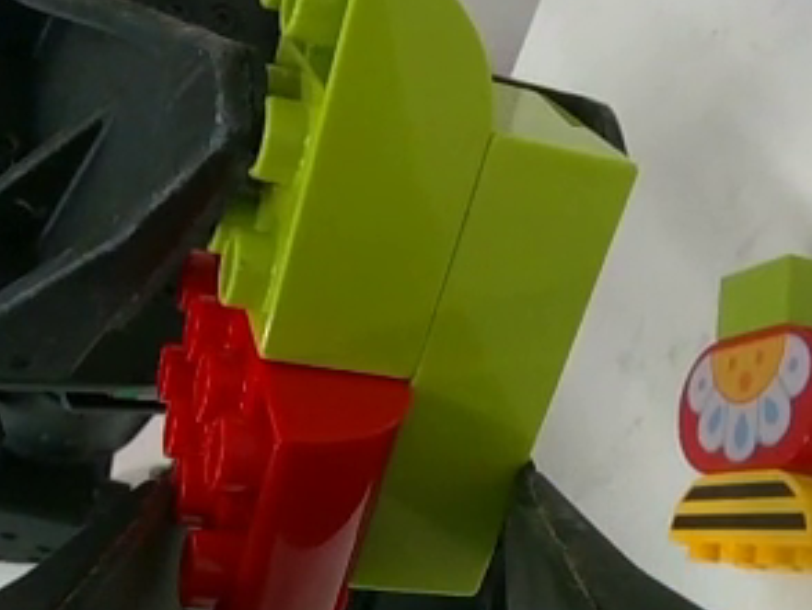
How long is the long green brick @ (551, 197) in actual size in inches? Digits only.

2.6

How far back from the lens is the long green brick @ (551, 197) in inches? Digits only.

5.0

